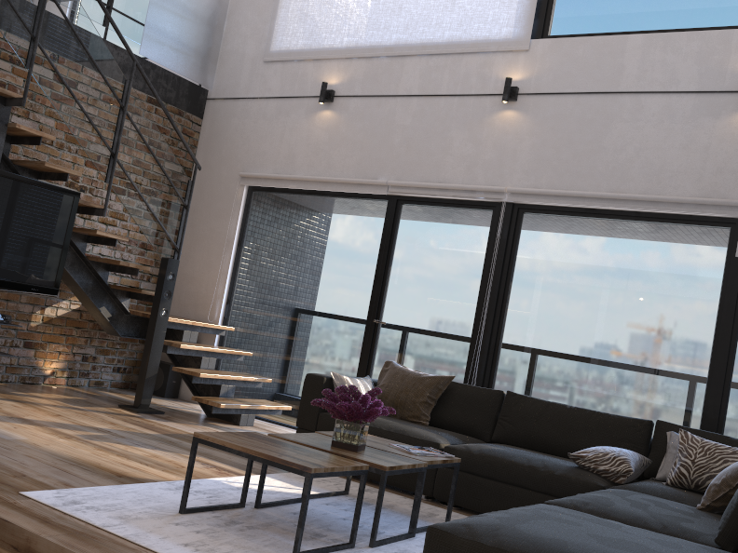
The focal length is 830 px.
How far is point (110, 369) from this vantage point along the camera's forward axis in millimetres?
7403

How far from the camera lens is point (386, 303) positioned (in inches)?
263

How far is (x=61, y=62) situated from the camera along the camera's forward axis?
18.2 feet

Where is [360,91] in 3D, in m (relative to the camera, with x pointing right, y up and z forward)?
(-0.08, 1.57, 7.04)

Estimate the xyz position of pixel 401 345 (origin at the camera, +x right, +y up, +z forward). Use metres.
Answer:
(0.25, -0.55, 6.55)

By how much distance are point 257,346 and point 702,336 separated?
3691mm

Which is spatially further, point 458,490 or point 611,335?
point 611,335

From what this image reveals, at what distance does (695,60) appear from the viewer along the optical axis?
558 centimetres

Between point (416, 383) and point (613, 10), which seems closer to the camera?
point (416, 383)

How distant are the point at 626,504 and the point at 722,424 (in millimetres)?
2013

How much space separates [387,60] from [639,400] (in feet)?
11.2

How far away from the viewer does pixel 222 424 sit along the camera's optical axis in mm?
6457

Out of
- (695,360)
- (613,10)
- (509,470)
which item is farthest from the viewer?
(613,10)

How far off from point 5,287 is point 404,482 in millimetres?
2901

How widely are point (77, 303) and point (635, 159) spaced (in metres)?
4.63

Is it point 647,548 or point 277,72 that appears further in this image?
point 277,72

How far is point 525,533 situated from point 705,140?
3782mm

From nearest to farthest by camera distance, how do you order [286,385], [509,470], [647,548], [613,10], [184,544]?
1. [647,548]
2. [184,544]
3. [509,470]
4. [613,10]
5. [286,385]

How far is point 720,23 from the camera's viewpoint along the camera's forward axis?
5.60 meters

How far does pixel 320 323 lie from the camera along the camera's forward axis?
6976mm

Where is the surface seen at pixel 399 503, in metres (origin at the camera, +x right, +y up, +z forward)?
(0.17, -1.26, 4.57)

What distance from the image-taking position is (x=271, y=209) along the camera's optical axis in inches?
293

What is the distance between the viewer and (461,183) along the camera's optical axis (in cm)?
639
